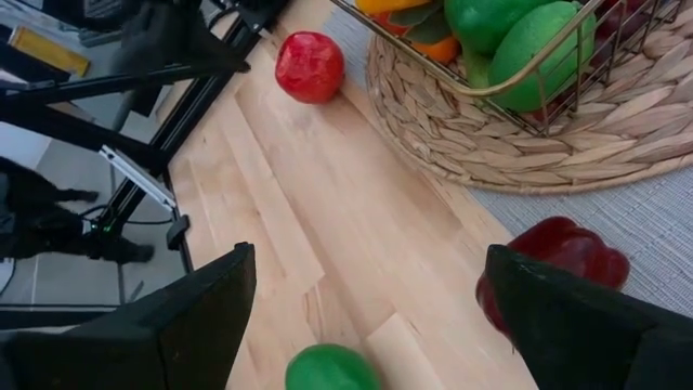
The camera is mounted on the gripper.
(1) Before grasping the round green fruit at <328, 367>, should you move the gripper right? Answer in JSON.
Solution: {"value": false}
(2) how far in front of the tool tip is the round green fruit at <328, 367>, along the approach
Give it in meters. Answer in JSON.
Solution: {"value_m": 0.11}
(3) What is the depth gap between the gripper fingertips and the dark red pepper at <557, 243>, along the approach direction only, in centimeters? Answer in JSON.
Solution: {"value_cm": 9}
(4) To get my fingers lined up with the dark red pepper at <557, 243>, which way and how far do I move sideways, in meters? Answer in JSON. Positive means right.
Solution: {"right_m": 0.11}
